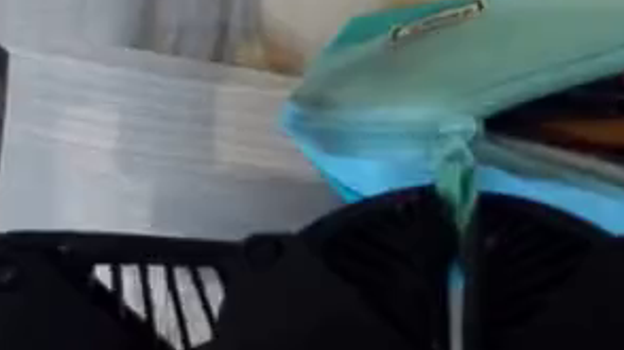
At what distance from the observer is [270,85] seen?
31.6 centimetres

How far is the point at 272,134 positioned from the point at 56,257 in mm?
139

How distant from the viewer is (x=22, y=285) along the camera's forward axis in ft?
0.604

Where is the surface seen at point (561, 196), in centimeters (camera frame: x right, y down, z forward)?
(6.7, 0.6, 20.4)

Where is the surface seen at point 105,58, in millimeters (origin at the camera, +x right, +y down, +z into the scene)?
(-82, -48, 333)

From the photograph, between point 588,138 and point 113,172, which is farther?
point 113,172

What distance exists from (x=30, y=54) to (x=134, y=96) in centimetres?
4.8

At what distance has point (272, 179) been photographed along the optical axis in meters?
0.319

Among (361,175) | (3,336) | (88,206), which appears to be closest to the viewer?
(3,336)

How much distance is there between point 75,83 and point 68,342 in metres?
0.174

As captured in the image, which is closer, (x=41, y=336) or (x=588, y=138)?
(x=41, y=336)

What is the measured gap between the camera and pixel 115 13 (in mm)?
330

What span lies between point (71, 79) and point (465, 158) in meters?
0.199

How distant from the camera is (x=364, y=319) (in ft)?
0.519

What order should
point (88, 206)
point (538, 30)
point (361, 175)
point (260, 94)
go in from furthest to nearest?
point (88, 206) → point (260, 94) → point (361, 175) → point (538, 30)

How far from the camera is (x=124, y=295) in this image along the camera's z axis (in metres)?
0.209

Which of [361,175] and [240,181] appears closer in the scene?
[361,175]

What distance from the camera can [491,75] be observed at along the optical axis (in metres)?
0.204

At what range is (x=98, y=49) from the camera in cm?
33.3

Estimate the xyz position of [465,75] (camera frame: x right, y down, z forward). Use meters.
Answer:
(0.042, -0.027, 0.208)

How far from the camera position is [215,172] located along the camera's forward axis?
325 millimetres

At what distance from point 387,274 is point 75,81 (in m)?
0.205
